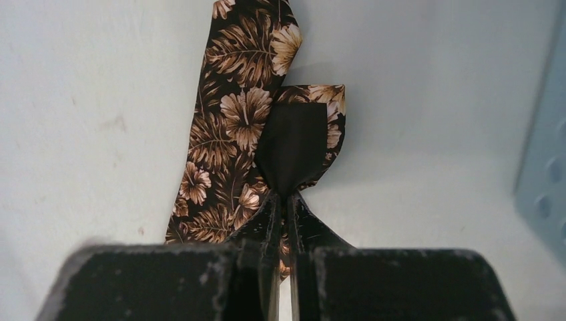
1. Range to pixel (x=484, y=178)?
Its depth is about 0.131 m.
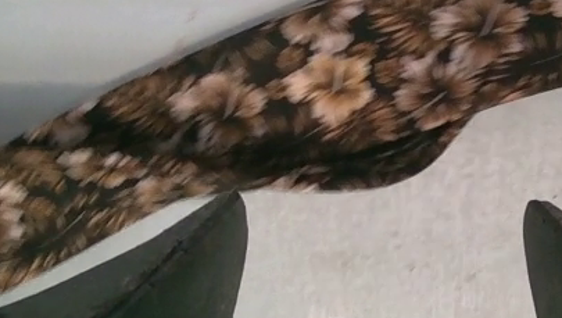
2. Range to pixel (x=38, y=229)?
Its depth is about 0.230 m.
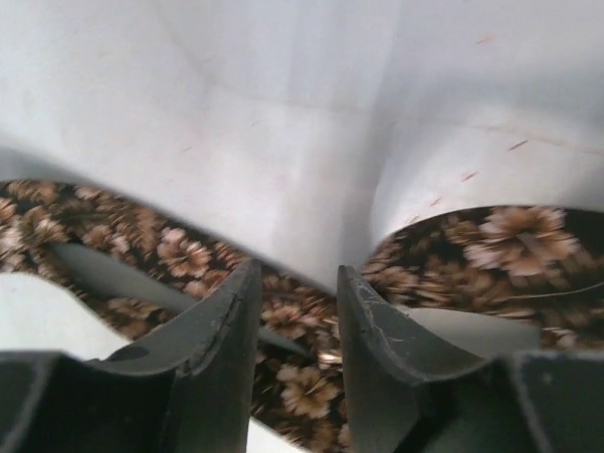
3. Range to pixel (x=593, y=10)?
Its depth is about 0.125 m.
